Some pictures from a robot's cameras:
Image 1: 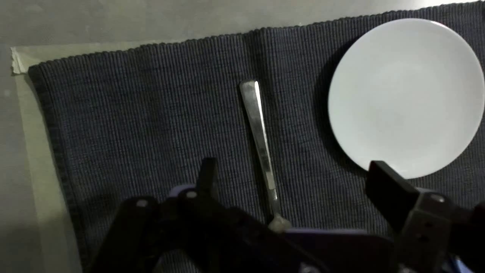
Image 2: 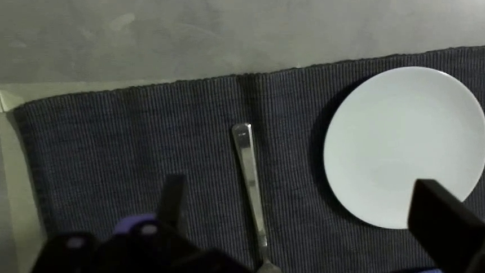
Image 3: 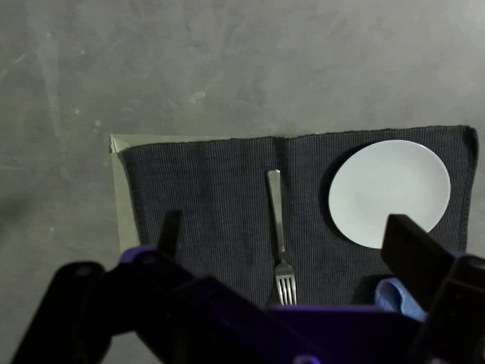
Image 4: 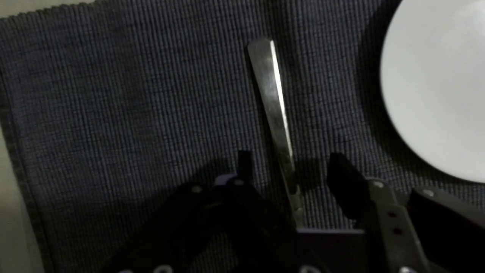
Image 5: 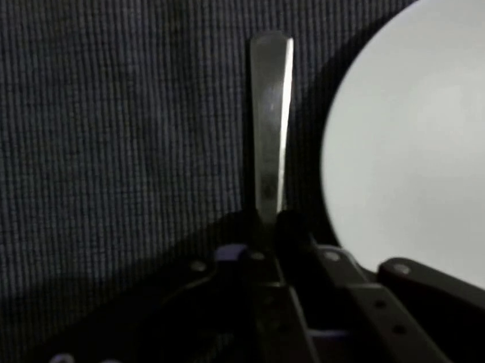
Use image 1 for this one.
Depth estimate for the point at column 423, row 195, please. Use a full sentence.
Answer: The distance from the camera to the point at column 423, row 195 is 119 mm.
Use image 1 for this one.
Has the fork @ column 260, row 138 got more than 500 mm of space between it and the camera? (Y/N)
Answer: N
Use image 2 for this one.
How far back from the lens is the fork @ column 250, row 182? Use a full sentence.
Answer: The fork @ column 250, row 182 lies at roughly 356 mm from the camera.
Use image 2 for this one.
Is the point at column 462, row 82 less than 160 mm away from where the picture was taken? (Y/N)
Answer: N
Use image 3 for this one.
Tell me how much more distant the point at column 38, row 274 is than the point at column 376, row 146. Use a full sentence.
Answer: The front-to-back separation from the point at column 376, row 146 back to the point at column 38, row 274 is 82 mm.
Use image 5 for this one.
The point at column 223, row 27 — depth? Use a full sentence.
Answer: Along the camera's viewing axis, the point at column 223, row 27 is 168 mm out.
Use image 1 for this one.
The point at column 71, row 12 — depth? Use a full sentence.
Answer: The range from the camera to the point at column 71, row 12 is 241 mm.
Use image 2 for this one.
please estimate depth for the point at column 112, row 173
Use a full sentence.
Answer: The distance between the camera and the point at column 112, row 173 comes out to 354 mm.
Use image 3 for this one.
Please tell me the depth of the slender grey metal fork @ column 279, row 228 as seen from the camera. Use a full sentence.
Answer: The slender grey metal fork @ column 279, row 228 has a depth from the camera of 479 mm.
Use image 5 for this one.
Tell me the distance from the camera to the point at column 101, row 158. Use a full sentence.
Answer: Seen from the camera, the point at column 101, row 158 lies at a depth of 166 mm.
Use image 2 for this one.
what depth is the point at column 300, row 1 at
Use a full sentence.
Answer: Measured from the camera, the point at column 300, row 1 is 344 mm away.
